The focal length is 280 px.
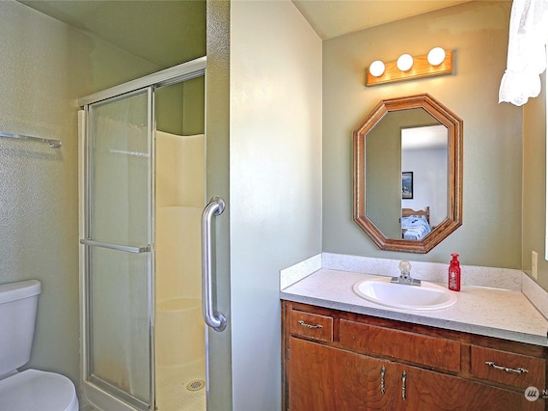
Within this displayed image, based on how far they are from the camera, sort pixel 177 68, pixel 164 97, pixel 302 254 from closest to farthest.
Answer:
pixel 177 68 < pixel 302 254 < pixel 164 97

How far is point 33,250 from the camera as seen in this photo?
5.21 feet

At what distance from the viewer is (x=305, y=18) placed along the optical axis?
5.82 feet

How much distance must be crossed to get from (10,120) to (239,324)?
152 centimetres

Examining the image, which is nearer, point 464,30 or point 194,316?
point 464,30

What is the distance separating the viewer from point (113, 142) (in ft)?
6.11

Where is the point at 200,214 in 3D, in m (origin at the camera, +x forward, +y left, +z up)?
(2.31, 0.58, -0.07)

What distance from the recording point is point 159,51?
2.08 meters

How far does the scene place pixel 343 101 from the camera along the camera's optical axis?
1.93 metres

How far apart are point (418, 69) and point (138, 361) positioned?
8.13 ft

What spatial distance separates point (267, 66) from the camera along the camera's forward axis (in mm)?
1420

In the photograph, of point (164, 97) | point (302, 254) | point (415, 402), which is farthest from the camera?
point (164, 97)

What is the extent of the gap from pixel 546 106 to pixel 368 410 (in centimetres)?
152

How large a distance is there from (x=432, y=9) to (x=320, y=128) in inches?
36.8

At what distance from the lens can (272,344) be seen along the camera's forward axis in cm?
146

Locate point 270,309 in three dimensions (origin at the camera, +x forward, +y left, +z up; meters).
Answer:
(1.44, 0.01, -0.52)

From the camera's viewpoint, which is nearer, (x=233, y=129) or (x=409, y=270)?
(x=233, y=129)

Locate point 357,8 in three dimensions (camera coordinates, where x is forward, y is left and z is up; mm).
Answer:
(1658, -496, 1165)

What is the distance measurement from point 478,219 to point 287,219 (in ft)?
3.54

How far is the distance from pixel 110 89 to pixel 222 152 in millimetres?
1039

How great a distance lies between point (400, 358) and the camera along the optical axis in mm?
1222

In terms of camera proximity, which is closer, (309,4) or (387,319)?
(387,319)

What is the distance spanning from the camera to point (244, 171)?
127cm
